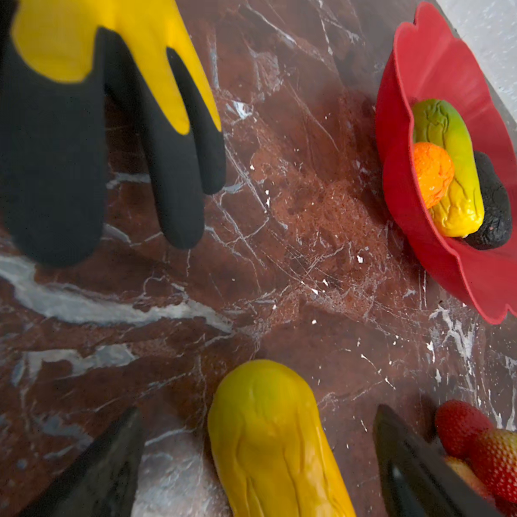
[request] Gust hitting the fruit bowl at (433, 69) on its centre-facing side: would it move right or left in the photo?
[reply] Right.
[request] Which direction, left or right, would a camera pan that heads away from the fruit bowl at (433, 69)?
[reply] Left.
